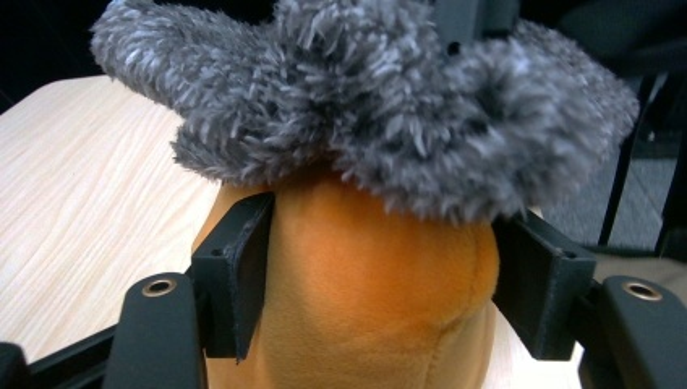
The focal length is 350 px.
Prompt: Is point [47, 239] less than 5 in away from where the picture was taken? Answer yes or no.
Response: No

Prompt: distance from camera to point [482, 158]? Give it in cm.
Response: 6.2 cm

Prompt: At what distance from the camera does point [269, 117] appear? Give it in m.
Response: 0.074 m

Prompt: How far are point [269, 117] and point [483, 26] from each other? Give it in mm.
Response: 46 mm

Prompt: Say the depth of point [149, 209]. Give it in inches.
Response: 10.7 in

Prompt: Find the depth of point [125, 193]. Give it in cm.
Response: 29.2 cm

